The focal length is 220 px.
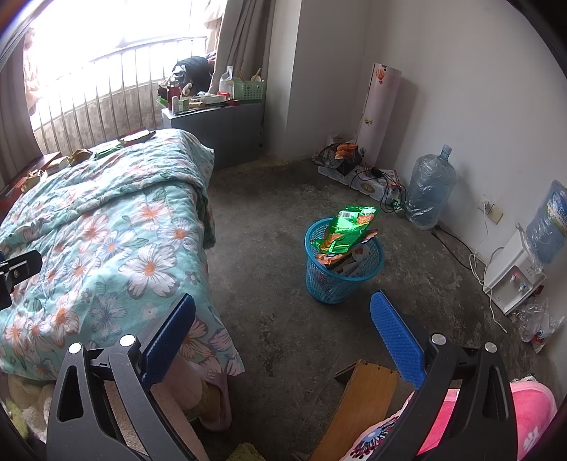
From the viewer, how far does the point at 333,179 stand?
1.328 m

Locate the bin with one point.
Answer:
(342, 270)

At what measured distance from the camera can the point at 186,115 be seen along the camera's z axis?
3.066 ft

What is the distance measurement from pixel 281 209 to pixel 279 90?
770 millimetres

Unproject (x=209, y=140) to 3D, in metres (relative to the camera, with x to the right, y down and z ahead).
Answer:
(-0.406, -0.532, 1.110)

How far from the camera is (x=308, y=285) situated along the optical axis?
72.5cm

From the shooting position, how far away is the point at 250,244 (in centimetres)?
89.2

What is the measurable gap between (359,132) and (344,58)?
54.6 cm

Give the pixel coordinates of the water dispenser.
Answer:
(514, 273)

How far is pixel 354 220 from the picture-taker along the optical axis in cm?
57.9

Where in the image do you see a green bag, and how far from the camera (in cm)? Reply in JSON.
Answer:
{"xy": [349, 229], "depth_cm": 57.5}

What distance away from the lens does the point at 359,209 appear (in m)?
0.592

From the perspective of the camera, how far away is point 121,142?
17.12 inches

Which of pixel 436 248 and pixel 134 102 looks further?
pixel 134 102

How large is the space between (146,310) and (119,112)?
2.423 metres

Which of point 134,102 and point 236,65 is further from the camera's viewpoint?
point 134,102

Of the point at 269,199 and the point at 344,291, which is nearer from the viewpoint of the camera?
the point at 344,291

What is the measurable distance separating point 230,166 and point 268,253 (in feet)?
2.394

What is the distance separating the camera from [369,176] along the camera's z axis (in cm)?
120.1

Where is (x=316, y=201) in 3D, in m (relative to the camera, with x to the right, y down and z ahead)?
(0.188, -0.172, 1.138)
